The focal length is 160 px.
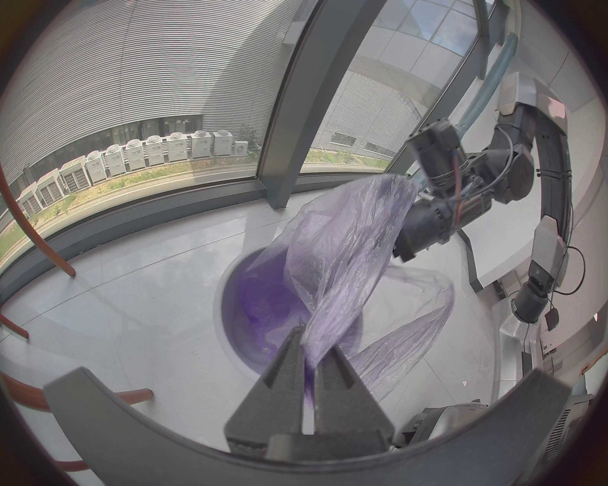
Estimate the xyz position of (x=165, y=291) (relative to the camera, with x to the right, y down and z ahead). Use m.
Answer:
(-0.359, 0.124, 0.340)

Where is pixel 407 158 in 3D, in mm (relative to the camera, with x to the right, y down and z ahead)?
(999, -829, 1330)

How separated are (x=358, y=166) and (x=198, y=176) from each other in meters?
1.083

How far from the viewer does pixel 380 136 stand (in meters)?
0.997

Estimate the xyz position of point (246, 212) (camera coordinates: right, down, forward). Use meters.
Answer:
(-0.216, -0.117, 0.597)

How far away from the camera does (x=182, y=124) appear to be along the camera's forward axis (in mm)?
332

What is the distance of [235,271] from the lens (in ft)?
0.728

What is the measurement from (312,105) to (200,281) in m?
0.567

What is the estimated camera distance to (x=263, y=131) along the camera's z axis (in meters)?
0.518

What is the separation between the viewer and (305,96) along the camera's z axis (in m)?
0.367

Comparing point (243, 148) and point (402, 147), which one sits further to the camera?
point (402, 147)

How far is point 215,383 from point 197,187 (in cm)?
59.9

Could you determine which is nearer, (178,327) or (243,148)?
(178,327)

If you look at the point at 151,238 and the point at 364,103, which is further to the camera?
the point at 364,103

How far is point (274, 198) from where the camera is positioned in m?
0.630

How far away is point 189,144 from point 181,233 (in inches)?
10.96

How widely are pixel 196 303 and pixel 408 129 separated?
72.53 inches

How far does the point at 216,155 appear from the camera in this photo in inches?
18.99

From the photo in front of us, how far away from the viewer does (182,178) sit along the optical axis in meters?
0.458

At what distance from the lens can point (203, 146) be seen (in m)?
0.428

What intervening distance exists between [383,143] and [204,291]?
142.4 cm

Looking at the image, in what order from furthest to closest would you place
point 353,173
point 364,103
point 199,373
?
1. point 353,173
2. point 364,103
3. point 199,373

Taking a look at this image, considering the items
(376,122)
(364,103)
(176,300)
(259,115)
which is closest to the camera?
(176,300)
